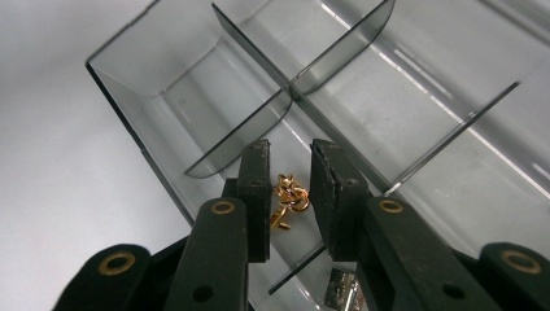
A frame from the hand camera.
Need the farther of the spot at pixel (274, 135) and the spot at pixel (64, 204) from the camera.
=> The spot at pixel (64, 204)
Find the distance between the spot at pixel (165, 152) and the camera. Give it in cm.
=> Around 14.8 centimeters
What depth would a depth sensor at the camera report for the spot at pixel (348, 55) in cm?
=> Around 13.3 centimeters
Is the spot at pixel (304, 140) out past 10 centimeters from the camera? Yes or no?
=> Yes
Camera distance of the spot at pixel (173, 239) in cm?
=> Around 14.2 centimeters
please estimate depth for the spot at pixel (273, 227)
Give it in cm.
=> Around 12.9 centimeters
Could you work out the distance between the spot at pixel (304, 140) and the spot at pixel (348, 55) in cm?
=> Around 4.5 centimeters
